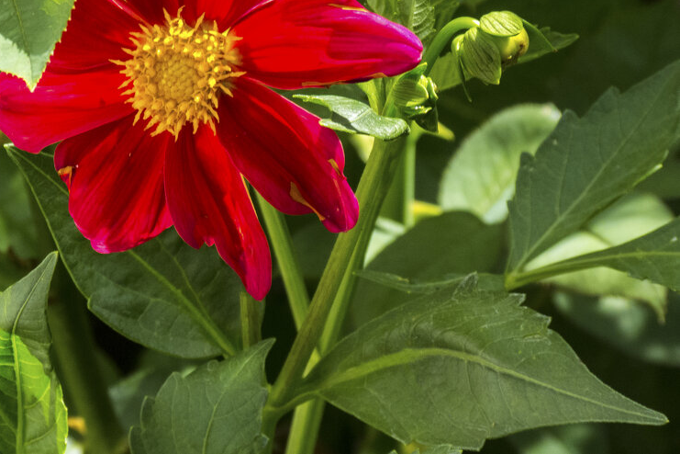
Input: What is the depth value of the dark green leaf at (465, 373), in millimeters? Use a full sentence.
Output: The camera depth at the dark green leaf at (465, 373) is 264 millimeters.
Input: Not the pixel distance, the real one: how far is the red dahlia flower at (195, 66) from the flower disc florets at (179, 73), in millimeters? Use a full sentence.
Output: The estimated distance from the flower disc florets at (179, 73) to the red dahlia flower at (195, 66) is 3 millimeters.
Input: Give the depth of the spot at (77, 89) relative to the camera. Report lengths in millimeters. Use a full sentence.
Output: From the viewpoint of this photo, the spot at (77, 89) is 278 millimeters away.
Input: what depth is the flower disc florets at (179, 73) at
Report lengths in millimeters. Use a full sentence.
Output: The flower disc florets at (179, 73) have a depth from the camera of 274 millimeters.
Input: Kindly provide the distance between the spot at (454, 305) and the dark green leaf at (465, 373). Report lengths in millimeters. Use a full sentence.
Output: Measured in 3D, the distance from the spot at (454, 305) to the dark green leaf at (465, 373) is 13 millimeters.
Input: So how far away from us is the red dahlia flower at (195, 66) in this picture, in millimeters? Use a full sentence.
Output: Along the camera's viewing axis, the red dahlia flower at (195, 66) is 274 millimeters out.
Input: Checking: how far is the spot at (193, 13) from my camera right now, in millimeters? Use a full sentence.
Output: The camera sees the spot at (193, 13) at a depth of 275 millimeters.
